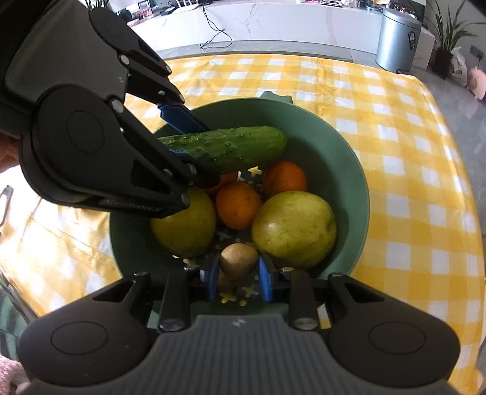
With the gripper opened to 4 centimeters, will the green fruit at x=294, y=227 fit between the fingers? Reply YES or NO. NO
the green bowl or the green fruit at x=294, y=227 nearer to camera green fruit
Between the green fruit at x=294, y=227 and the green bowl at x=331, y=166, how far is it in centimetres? 6.8
